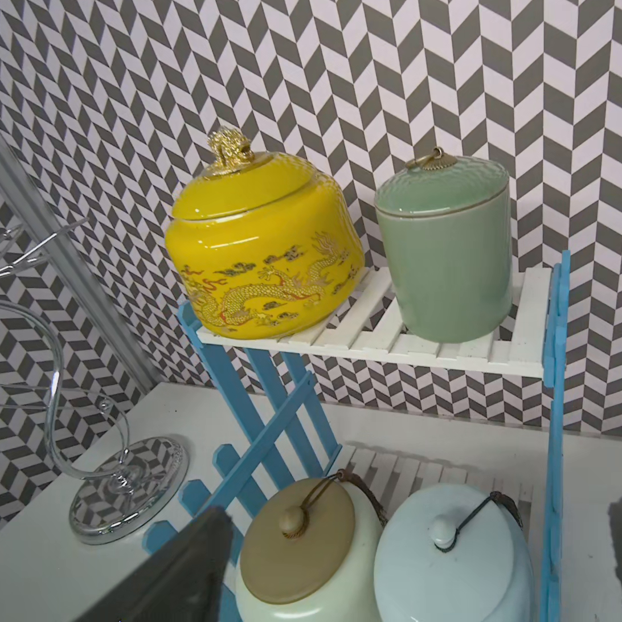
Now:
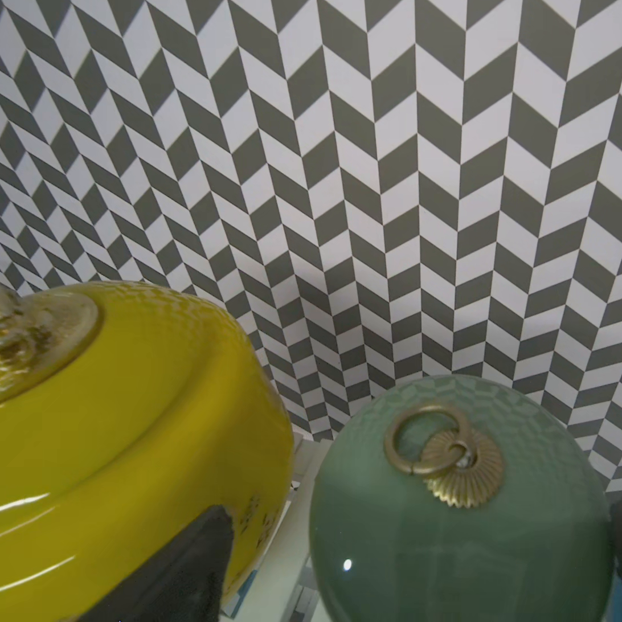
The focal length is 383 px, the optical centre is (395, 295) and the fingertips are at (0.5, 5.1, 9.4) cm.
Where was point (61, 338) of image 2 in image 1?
[258, 157]
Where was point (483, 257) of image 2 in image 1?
[478, 107]
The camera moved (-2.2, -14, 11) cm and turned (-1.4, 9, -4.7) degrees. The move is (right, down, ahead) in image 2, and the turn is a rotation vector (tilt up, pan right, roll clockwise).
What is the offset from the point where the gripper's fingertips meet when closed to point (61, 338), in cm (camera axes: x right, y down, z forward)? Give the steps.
Same point in image 1: (258, 157)
Lens distortion: small, but non-square pixels can throw off triangulation
Depth by eye ≈ 12.4 cm
Right of the camera = (x − centre x) × depth / focal length = (61 − 395) × 12.4 / 383 = -10.8 cm
Down from the camera = (y − centre y) × depth / focal length = (338 − 295) × 12.4 / 383 = 1.4 cm
From the fingertips = (right, down, depth) − fingertips = (-10.8, 1.4, 12.4) − (0.5, 5.1, 9.4) = (-11.3, -3.7, 3.0) cm
Would the fingertips close on that exact spot? no
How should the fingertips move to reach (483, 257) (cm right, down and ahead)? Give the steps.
Same point in image 1: (478, 107)
Lens distortion: small, but non-square pixels can throw off triangulation
Depth by eye ≈ 24.0 cm
Right of the camera ≈ 5.5 cm
Down from the camera ≈ -2.2 cm
From the fingertips = (right, down, depth) − fingertips = (5.5, -2.2, 24.0) − (0.5, 5.1, 9.4) = (5.0, -7.3, 14.6) cm
Would the fingertips close on that exact spot? no
